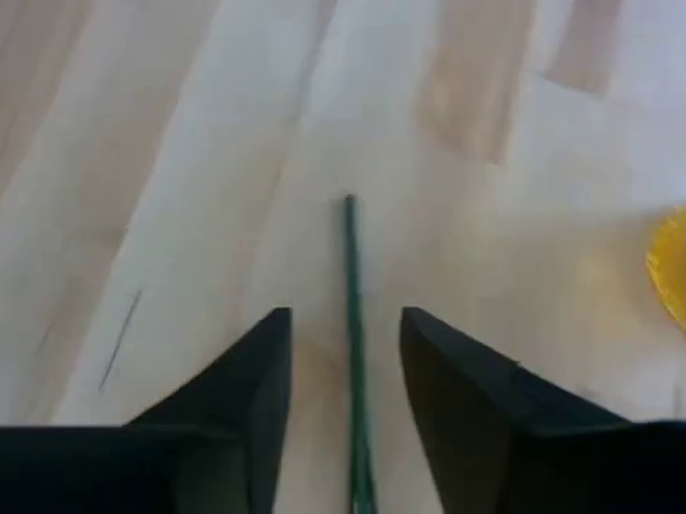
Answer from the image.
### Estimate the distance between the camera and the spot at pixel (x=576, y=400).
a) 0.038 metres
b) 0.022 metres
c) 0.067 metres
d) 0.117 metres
c

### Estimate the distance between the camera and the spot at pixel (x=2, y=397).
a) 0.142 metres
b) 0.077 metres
a

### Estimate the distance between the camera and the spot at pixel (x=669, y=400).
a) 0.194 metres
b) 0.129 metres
a

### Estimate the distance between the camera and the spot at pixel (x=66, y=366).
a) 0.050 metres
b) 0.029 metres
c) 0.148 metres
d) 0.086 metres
c

